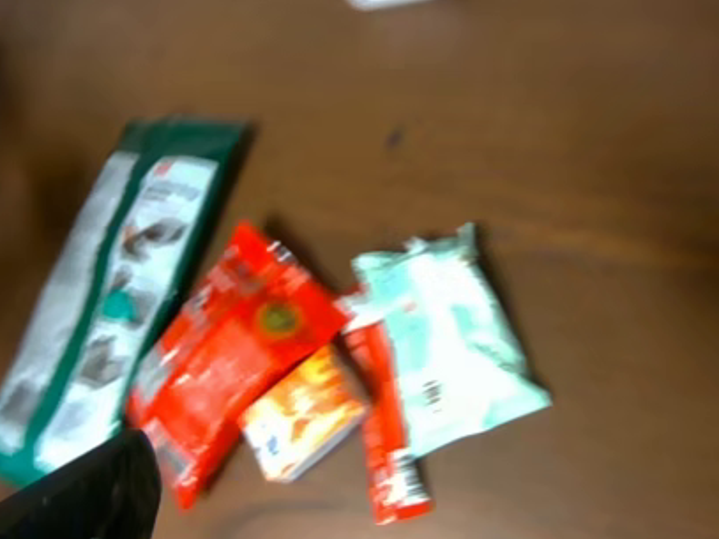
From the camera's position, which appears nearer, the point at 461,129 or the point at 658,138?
the point at 658,138

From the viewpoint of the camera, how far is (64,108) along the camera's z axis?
0.572 metres

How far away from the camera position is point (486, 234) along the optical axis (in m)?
0.383

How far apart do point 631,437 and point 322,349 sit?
194mm

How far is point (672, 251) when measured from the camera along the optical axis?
33.6 centimetres

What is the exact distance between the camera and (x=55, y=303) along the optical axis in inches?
18.72

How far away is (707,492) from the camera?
0.960ft

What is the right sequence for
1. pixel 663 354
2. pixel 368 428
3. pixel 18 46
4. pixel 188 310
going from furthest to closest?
pixel 18 46, pixel 188 310, pixel 368 428, pixel 663 354

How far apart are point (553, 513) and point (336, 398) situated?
0.142 metres

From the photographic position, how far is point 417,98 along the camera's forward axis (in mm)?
438

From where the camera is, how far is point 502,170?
394 mm

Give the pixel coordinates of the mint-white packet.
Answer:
[446, 341]

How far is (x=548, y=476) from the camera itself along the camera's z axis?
12.78 inches

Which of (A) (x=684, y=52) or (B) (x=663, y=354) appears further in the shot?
(A) (x=684, y=52)

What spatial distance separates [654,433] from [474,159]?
215mm

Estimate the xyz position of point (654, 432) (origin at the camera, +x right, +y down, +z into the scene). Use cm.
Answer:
(16.9, 9.3, 31.1)

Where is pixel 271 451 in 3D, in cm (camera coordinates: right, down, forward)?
(-5.2, 11.1, 36.0)

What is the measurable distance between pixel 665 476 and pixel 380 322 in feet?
0.623
